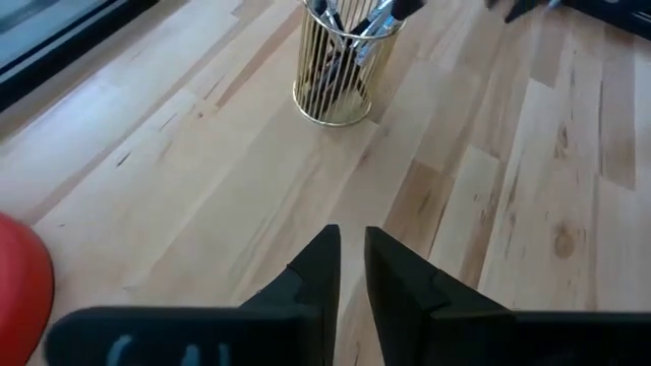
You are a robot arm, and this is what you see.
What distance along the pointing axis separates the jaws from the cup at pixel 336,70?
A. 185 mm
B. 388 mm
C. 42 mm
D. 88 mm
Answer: A. 185 mm
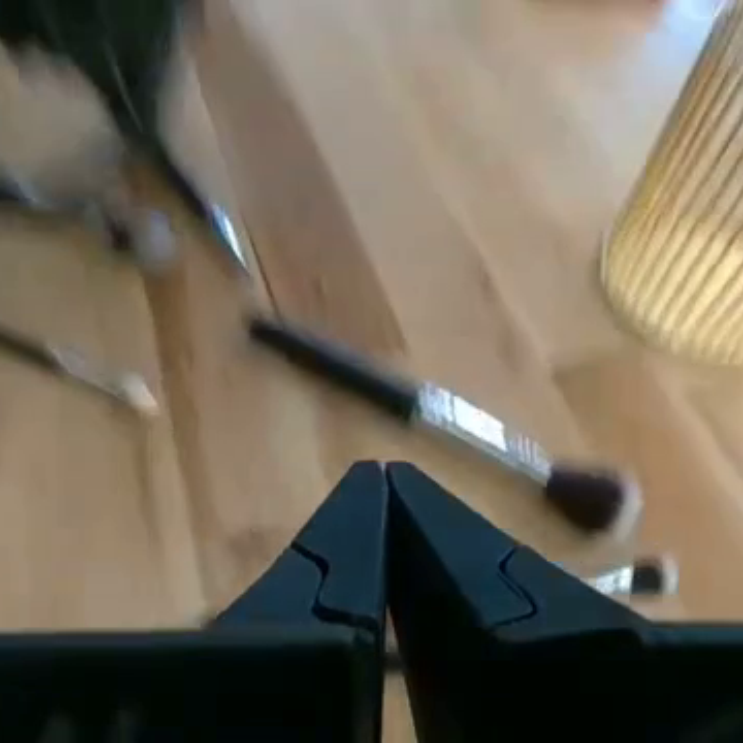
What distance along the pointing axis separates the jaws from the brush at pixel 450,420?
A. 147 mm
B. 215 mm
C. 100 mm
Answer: C. 100 mm
